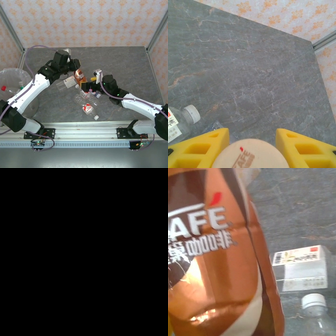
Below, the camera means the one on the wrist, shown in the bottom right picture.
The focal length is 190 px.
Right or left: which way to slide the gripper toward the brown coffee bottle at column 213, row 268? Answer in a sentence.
The answer is left.
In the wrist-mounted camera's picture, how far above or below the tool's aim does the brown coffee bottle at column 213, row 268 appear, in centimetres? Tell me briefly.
3.0cm up in the tool frame.
